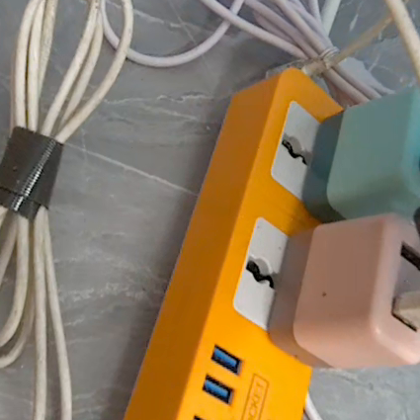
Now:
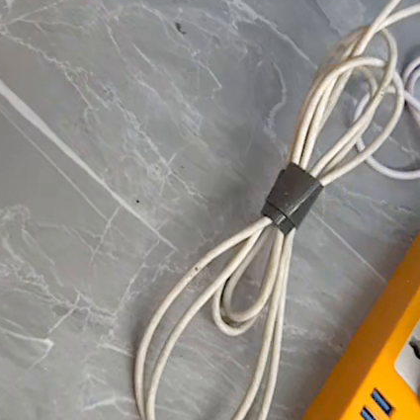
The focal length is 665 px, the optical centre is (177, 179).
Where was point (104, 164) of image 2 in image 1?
out of view
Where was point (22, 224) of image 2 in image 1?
out of view
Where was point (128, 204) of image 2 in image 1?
out of view
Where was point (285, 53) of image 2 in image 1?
out of view
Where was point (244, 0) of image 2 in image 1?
out of view
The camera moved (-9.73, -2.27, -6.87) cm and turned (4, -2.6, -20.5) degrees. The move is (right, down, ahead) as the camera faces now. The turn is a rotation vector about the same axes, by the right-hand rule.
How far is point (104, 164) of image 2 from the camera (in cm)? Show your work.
In image 1: out of view, so can't triangulate
Estimated depth: about 30.5 cm
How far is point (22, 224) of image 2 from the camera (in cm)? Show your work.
In image 1: out of view, so can't triangulate
Estimated depth: about 28.2 cm
